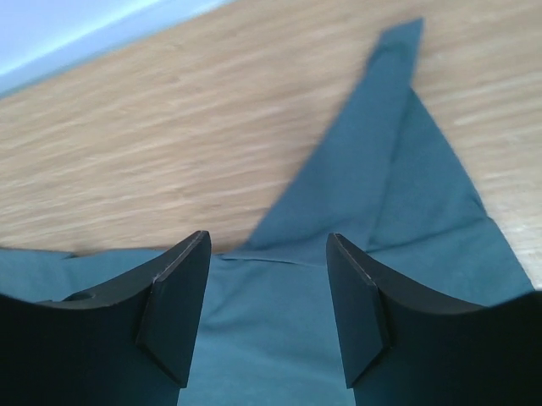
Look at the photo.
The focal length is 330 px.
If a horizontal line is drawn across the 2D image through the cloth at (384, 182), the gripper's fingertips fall below it.
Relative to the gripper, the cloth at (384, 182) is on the right.
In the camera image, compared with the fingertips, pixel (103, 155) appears higher.
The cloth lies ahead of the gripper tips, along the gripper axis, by 96 millimetres.
